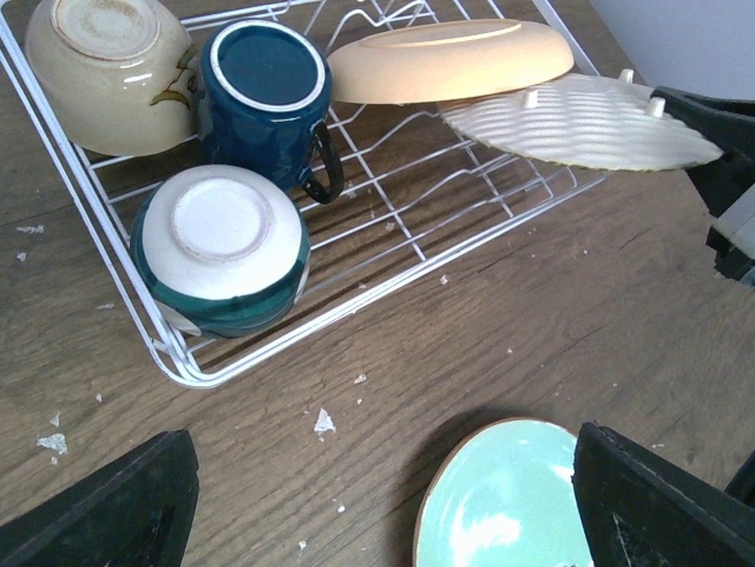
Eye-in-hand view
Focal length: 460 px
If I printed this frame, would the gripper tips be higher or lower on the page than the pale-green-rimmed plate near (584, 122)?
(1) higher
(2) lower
2
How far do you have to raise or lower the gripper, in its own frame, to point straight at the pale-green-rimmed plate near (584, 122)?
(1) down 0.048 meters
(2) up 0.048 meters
2
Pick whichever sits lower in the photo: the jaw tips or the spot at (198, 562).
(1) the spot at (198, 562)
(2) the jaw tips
1
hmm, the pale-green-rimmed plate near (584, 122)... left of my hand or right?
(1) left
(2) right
2
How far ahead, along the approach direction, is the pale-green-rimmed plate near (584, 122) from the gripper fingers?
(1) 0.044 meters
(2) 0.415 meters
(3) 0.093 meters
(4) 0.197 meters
4
